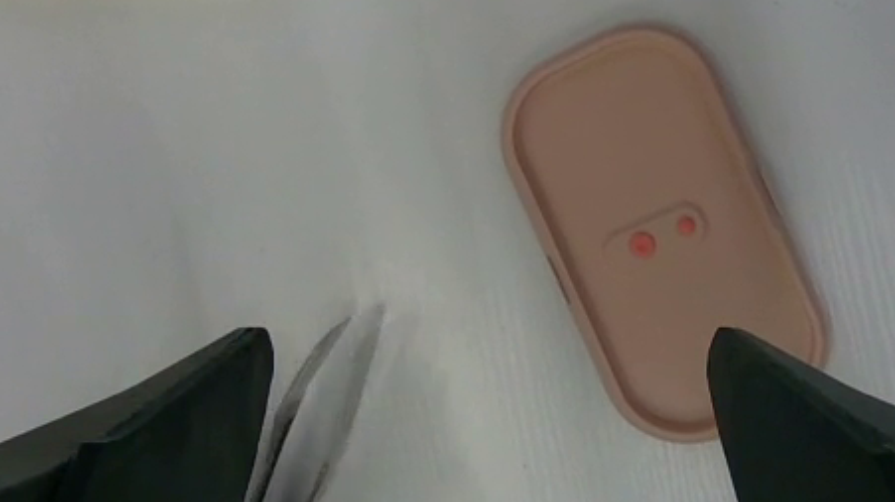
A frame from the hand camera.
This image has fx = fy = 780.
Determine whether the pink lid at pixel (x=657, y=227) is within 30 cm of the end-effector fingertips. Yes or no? Yes.
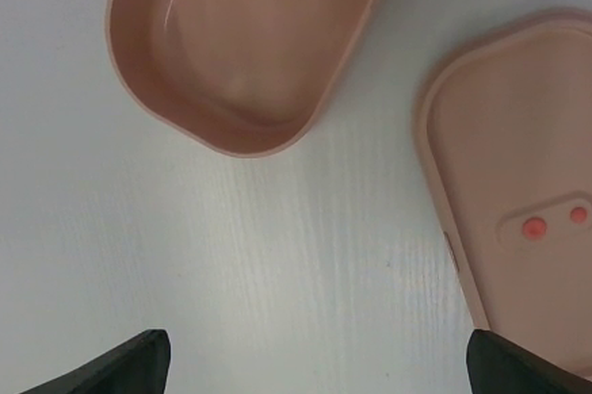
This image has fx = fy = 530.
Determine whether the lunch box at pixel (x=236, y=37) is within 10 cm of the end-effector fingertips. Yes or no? No.
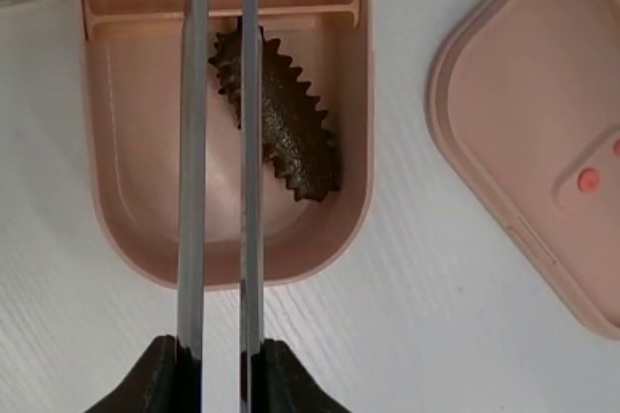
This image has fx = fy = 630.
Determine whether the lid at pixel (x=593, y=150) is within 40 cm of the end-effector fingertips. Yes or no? Yes.
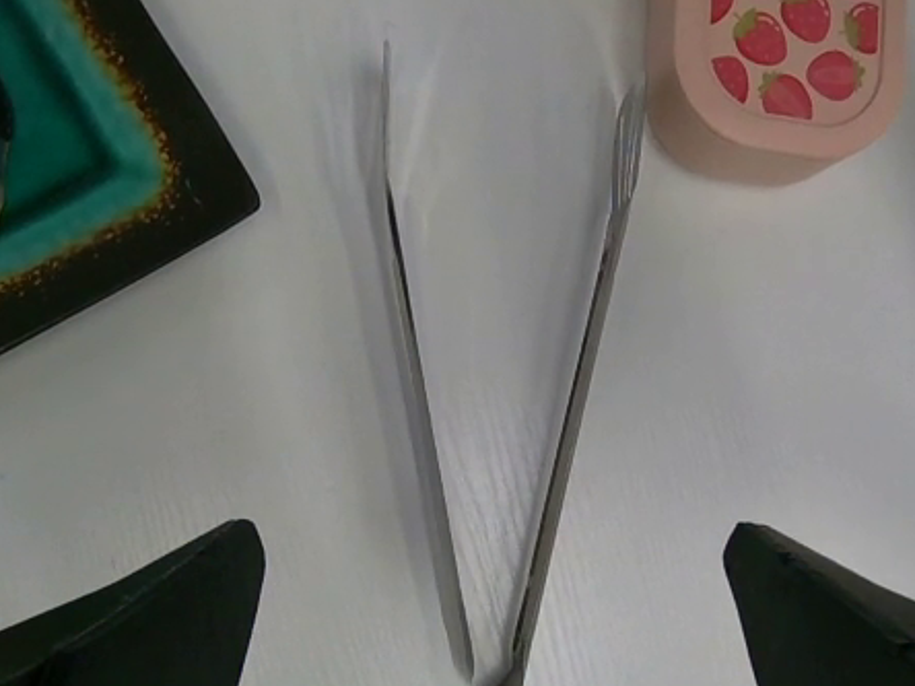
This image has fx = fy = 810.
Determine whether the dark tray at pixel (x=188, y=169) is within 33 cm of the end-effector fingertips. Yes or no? Yes.
